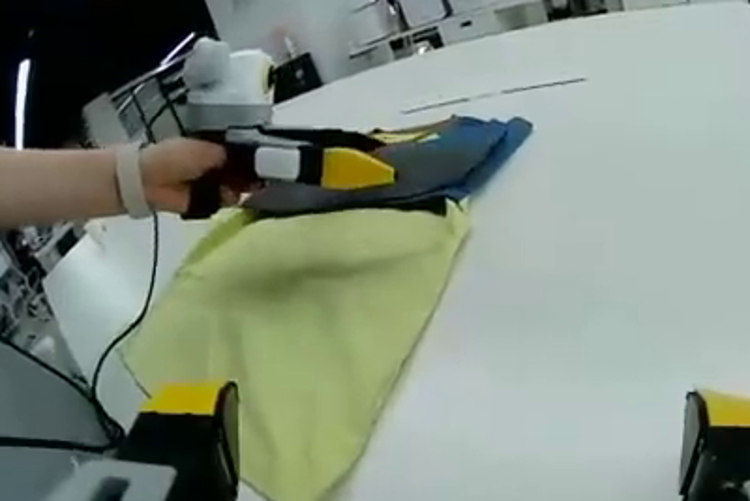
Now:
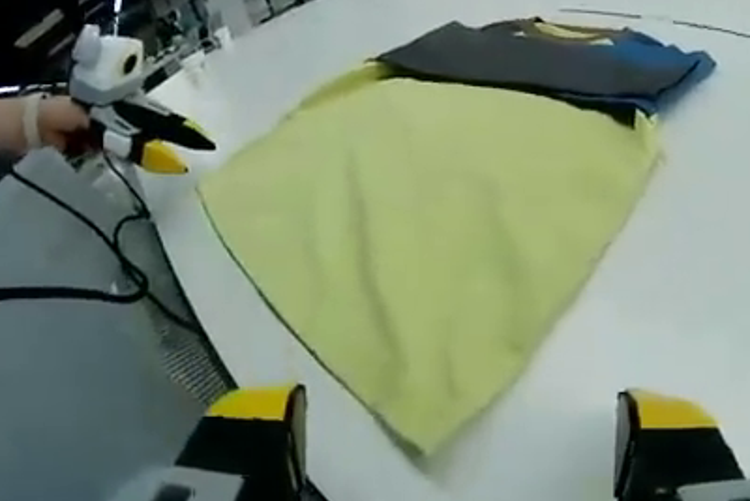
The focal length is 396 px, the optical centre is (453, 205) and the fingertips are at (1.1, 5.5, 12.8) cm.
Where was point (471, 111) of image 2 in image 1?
[316, 235]
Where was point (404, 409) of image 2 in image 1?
[281, 490]
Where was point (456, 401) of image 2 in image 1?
[316, 476]
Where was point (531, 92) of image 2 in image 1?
[362, 207]
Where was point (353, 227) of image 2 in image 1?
[235, 357]
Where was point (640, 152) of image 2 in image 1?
[449, 237]
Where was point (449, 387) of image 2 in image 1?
[309, 466]
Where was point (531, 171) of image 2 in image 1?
[359, 280]
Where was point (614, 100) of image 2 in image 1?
[427, 196]
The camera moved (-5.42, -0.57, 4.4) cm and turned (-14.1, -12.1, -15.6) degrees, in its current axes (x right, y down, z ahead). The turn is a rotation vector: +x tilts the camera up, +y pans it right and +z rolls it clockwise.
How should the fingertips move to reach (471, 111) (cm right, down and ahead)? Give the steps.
Same point in image 1: (316, 235)
Lens distortion: too large to triangulate
Estimated depth ≈ 30.3 cm
Right of the camera ≈ 1.4 cm
Down from the camera ≈ -7.4 cm
From the fingertips = (right, down, depth) − fingertips = (1.4, -7.4, 30.3) − (1.1, 5.5, 12.8) = (0.3, -12.9, 17.5) cm
Would closing now pinch that exact spot? no
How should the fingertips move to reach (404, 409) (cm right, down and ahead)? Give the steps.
Same point in image 1: (281, 490)
Lens distortion: too large to triangulate
Estimated depth ≈ 13.3 cm
Right of the camera ≈ -1.9 cm
Down from the camera ≈ 7.6 cm
From the fingertips = (right, down, depth) − fingertips = (-1.9, 7.6, 13.3) − (1.1, 5.5, 12.8) = (-3.0, 2.1, 0.5) cm
Would closing now pinch that exact spot? no
